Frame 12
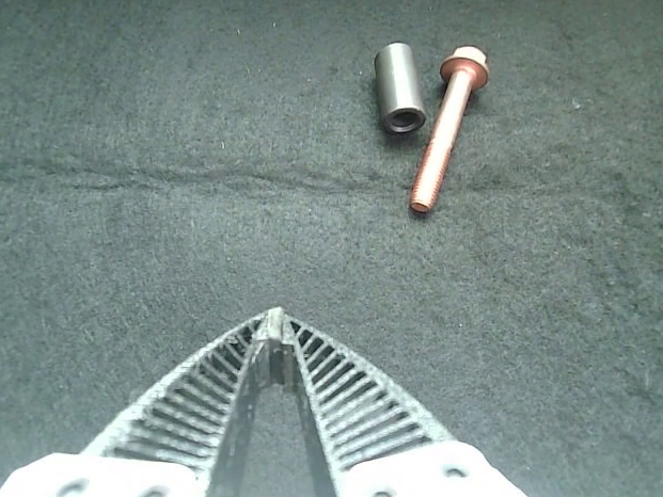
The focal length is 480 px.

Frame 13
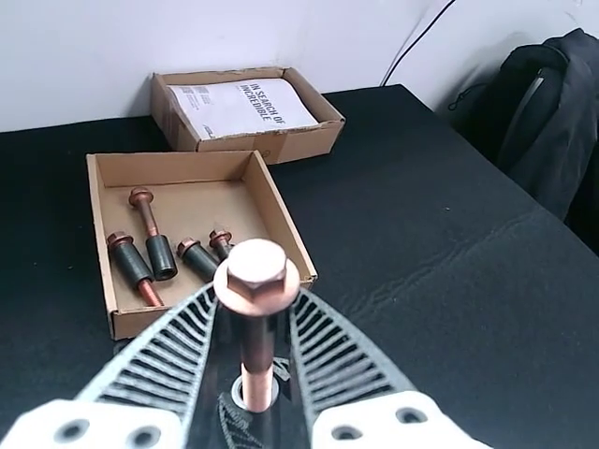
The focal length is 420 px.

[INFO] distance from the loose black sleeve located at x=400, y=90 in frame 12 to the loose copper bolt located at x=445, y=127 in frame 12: 2.4 cm.
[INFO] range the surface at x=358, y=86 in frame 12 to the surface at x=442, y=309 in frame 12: 10.6 cm.
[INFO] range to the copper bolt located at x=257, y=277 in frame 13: 10.6 cm.
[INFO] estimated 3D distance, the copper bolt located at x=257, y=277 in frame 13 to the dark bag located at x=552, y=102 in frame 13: 73.1 cm.
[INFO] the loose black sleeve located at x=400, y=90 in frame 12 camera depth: 19.9 cm.
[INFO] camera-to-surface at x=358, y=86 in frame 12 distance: 21.8 cm.
